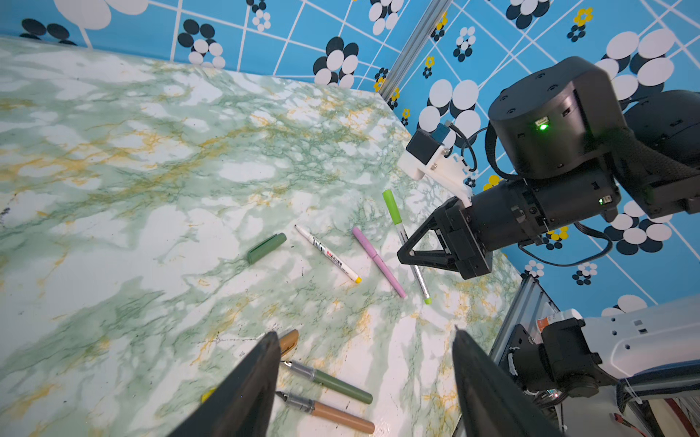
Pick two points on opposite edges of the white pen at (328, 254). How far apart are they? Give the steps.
Physical size: about 12.9 cm
Edge pixels: (296, 225), (360, 282)
Size in the image = sqrt((360 - 296)^2 + (282 - 225)^2) = 86 px
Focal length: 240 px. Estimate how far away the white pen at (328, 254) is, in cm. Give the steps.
Distance = focal length * physical size / size in the image = 240 * 12.9 / 86 = 36.0 cm
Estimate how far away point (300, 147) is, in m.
0.49
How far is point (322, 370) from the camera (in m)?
0.29
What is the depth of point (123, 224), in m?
0.27
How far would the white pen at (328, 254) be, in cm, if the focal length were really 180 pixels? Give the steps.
Distance = focal length * physical size / size in the image = 180 * 12.9 / 86 = 27.0 cm
